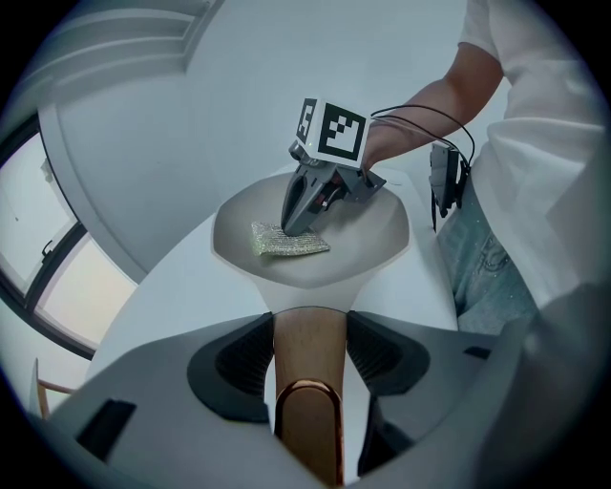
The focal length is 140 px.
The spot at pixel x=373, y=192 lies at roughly 218 millimetres from the camera.
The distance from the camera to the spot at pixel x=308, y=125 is 125 millimetres.
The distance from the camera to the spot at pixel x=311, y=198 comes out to 186 millimetres.
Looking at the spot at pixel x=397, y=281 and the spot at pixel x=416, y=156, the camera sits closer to the spot at pixel x=397, y=281.
